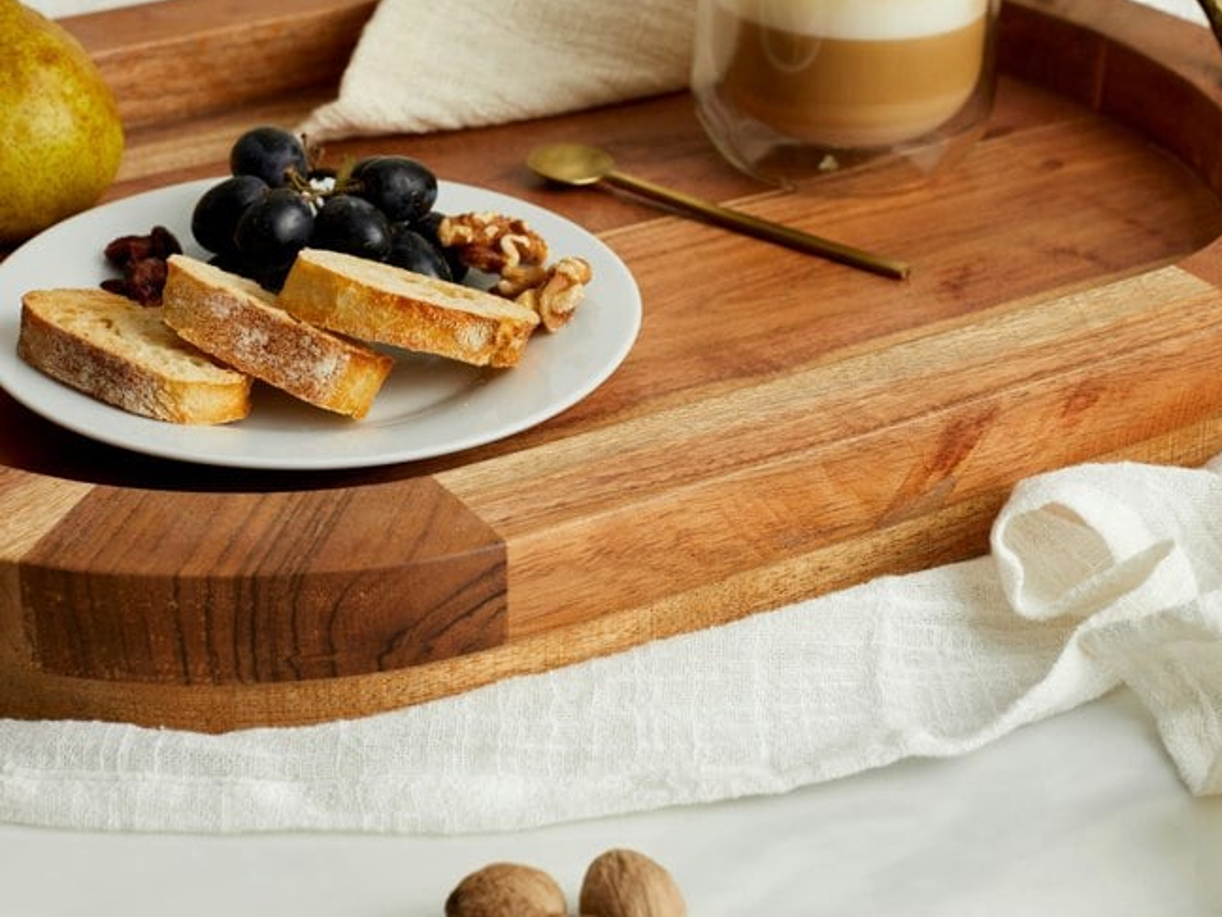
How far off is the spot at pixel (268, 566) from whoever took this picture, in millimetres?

693 mm

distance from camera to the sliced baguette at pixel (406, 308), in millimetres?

761 mm

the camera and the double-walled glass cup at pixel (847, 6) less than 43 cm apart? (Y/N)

N

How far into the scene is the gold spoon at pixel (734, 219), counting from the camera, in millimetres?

893 mm

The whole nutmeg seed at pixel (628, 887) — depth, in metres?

0.651 m

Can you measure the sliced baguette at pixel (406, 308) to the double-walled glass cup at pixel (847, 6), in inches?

7.8 in

